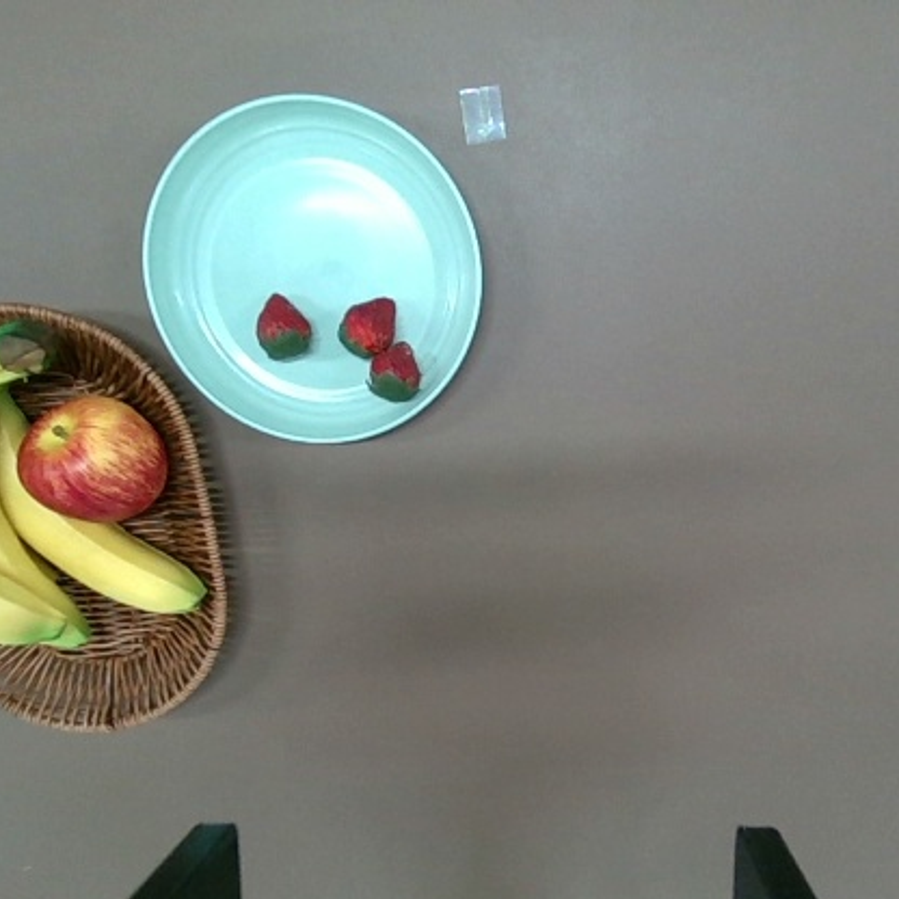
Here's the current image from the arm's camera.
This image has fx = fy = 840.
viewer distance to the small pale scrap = 49 cm
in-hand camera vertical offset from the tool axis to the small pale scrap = up 28 cm
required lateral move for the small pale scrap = left
